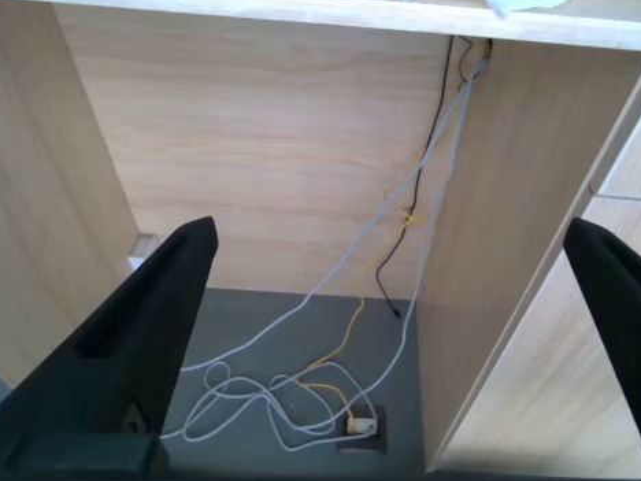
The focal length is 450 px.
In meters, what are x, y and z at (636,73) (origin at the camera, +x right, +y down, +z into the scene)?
(0.238, -0.126, 0.332)

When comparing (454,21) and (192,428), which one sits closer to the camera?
(454,21)

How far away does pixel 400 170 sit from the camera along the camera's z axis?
94.7cm

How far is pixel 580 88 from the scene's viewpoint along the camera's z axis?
42.0 centimetres

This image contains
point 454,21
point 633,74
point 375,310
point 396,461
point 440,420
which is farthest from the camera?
point 375,310

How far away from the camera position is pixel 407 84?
2.692 feet

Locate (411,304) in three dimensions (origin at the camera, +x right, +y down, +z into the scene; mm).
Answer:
(243, 171, 1205)

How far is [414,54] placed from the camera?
2.567ft

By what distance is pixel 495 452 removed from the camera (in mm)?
798

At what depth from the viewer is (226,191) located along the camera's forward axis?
1.046 metres

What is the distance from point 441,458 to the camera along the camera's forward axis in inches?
33.02

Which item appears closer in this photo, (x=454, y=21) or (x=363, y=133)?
(x=454, y=21)

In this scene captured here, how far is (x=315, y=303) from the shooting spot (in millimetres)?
1231

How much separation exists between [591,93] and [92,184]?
0.880m

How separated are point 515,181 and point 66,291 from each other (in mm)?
794

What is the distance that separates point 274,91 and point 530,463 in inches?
32.73

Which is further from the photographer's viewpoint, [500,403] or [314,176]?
[314,176]

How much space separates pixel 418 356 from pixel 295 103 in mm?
660

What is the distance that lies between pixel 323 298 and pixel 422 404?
371 mm

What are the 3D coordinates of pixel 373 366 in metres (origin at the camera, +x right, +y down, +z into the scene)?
(0.130, 0.306, 1.109)

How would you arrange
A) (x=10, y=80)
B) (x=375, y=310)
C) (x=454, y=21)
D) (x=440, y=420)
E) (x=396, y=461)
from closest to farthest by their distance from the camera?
(x=454, y=21) < (x=10, y=80) < (x=440, y=420) < (x=396, y=461) < (x=375, y=310)

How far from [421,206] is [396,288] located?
286mm

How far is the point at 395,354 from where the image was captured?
1.128 metres
